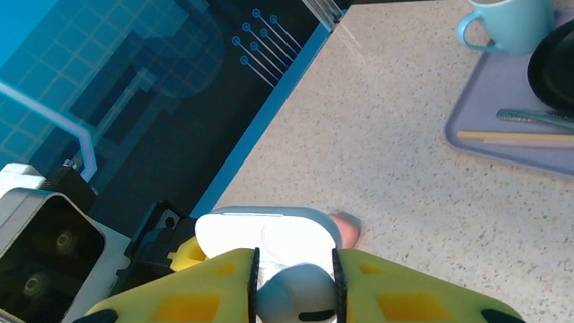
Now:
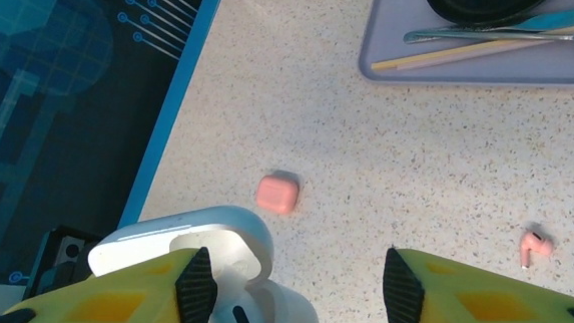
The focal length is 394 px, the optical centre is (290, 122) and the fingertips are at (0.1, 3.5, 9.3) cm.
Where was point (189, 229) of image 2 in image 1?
[281, 217]
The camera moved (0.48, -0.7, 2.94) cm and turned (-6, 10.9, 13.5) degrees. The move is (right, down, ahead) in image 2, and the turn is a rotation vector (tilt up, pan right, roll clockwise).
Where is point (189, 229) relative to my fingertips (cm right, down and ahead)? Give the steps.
Same point in image 1: (281, 217)
Lens distortion: small
Corrected for the turn = (281, 217) rotated by (6, -10.9, -13.5) degrees = (224, 184)
Disparity in y = 184 - 229 = -45 px
Pixels from centre = 184 - 122 = 62 px
Depth = (focal length · move down - pixels from centre · move ahead) / disparity = (394 · (-0.7) - 62 · 2.94) / (-45) = (-275.8 - 182.28) / (-45) = -458.08 / (-45) = 10.2 cm
Right of the camera = (x - centre x) · depth / focal length = (189 - 290) · 10.2 / 394 = -2.6 cm
Down from the camera = (y - centre y) · depth / focal length = (229 - 122) · 10.2 / 394 = 2.8 cm
Offset = (right, down, depth) - fingertips = (-2.6, 2.8, 10.2) - (0.1, 3.5, 9.3) = (-2.7, -0.7, 0.9) cm
Is that point where the fingertips would close? maybe
